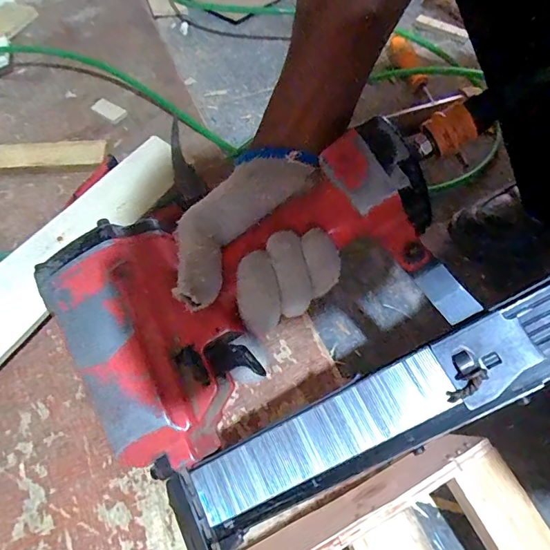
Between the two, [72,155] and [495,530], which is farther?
[72,155]

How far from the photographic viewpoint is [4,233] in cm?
47.5

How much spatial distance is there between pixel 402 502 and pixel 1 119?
0.652 meters

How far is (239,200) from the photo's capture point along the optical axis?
0.912ft

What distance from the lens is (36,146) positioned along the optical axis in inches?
20.61

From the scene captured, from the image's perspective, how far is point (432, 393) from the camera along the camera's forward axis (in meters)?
0.229

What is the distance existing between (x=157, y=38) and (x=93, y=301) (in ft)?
1.838

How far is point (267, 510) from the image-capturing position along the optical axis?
0.802ft

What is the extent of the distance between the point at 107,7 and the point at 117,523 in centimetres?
76.2

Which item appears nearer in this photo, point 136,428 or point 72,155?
point 136,428

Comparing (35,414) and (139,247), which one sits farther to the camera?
(35,414)

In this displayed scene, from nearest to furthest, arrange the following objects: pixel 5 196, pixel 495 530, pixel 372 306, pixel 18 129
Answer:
pixel 495 530
pixel 372 306
pixel 5 196
pixel 18 129

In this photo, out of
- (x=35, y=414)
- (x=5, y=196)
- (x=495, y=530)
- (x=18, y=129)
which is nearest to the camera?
(x=495, y=530)

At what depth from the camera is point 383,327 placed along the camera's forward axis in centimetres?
41.6

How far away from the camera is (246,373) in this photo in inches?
10.48

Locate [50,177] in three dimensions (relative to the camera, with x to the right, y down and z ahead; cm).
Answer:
(-26.7, -11.5, 50.1)

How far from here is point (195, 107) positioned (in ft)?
1.868

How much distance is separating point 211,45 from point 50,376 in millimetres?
525

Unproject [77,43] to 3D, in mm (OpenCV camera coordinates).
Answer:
(-345, -404, 735)

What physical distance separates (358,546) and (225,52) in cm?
63.6

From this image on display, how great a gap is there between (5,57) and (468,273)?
0.700m

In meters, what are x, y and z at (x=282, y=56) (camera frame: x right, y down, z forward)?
(0.011, -0.333, 0.642)

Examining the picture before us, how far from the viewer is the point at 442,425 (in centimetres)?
22.4
